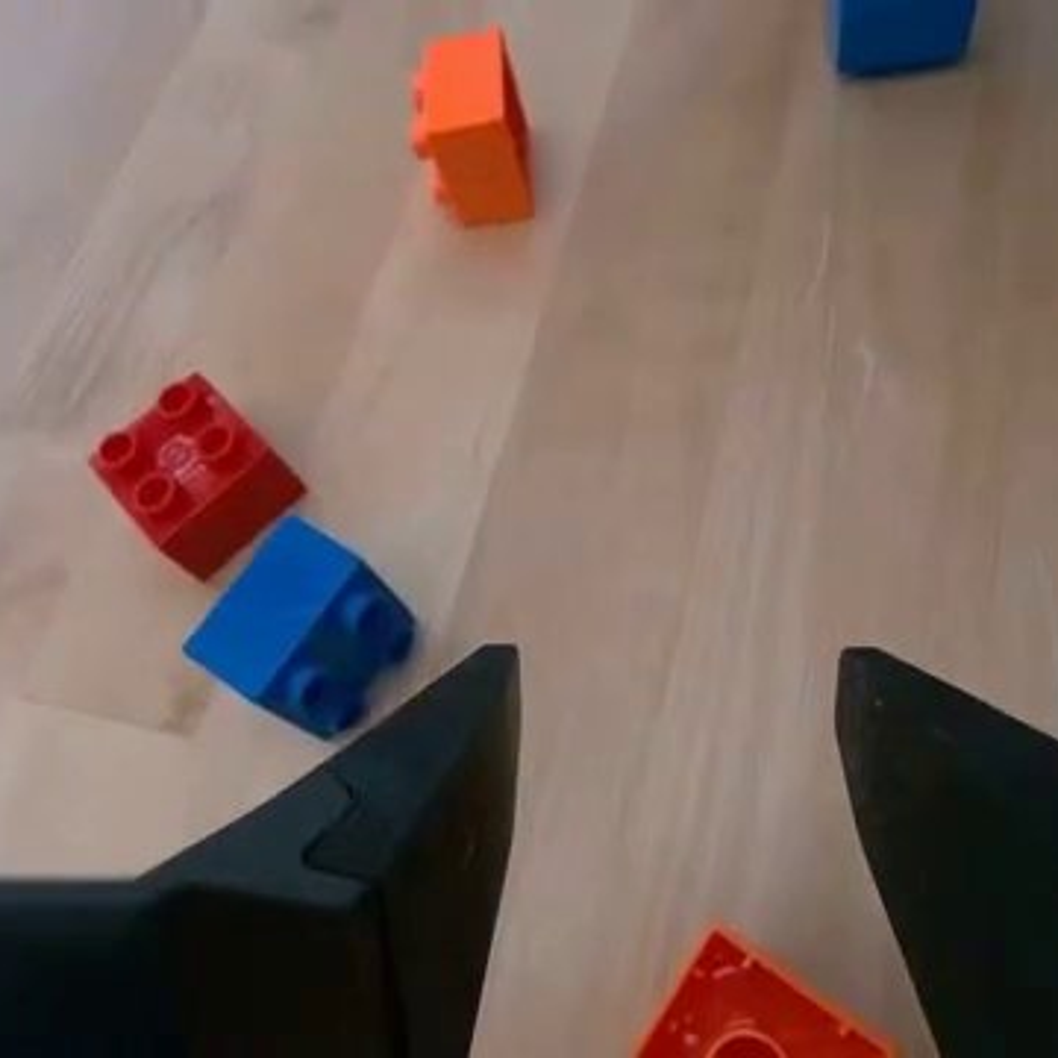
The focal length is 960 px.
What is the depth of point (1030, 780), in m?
0.073
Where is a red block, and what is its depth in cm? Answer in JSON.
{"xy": [192, 471], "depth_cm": 20.2}
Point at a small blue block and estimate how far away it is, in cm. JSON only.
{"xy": [310, 627], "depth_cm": 16.8}
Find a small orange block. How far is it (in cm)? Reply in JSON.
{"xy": [742, 1012], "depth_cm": 14.0}
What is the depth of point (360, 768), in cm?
7.5
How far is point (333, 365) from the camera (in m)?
0.231
